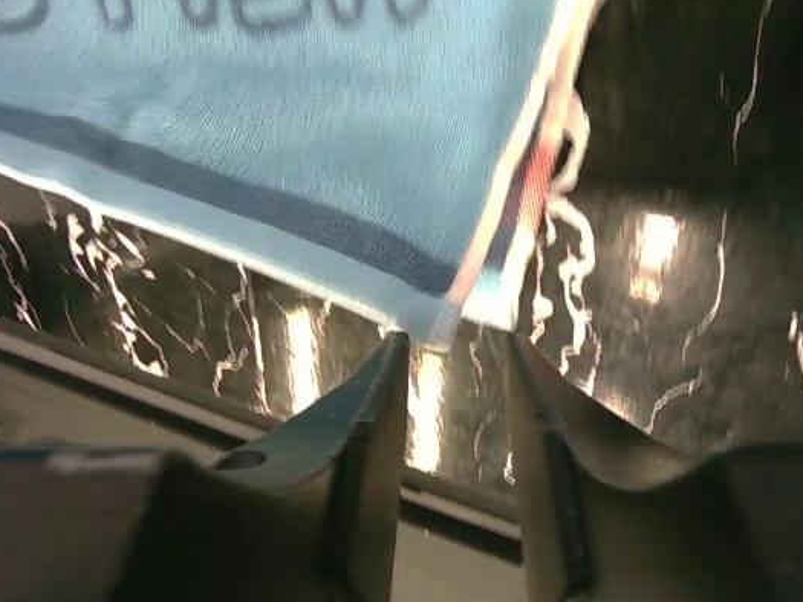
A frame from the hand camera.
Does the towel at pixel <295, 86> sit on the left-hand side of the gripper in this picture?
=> Yep
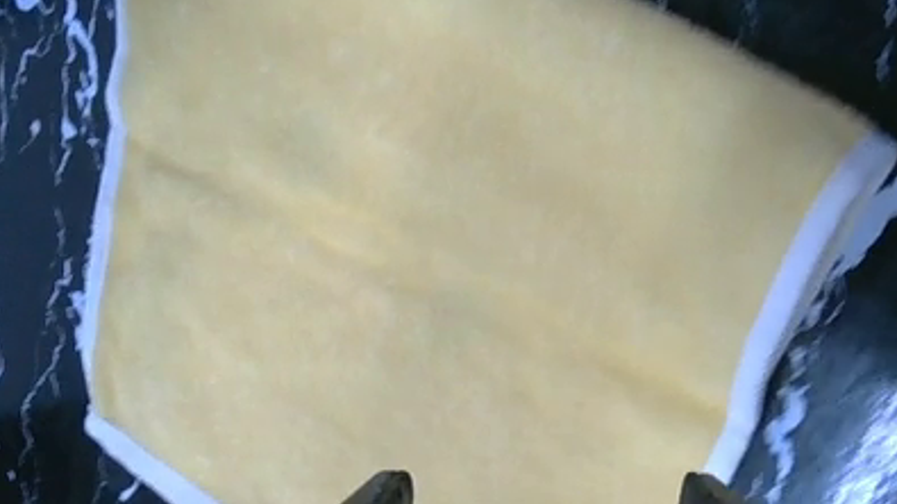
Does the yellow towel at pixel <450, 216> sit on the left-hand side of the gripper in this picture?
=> Yep
